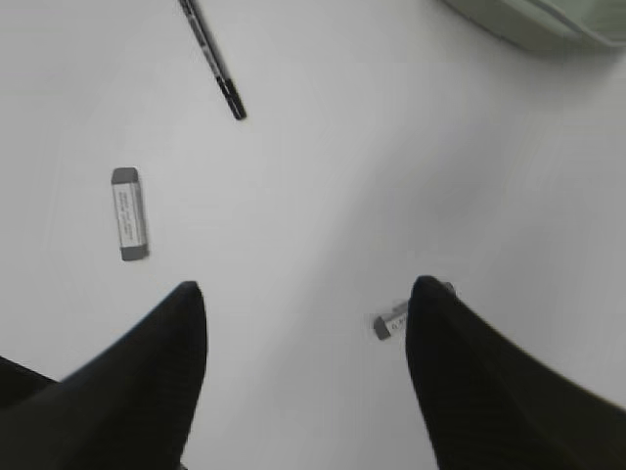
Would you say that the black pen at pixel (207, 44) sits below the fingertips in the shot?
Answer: No
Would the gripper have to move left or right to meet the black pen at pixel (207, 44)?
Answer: Left
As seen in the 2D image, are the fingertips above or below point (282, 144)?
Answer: Below
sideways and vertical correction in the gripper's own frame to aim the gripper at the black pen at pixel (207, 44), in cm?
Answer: Left by 6.3 centimeters / up by 4.5 centimeters
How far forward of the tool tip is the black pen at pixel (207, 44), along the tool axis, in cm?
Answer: Approximately 24.0 centimeters
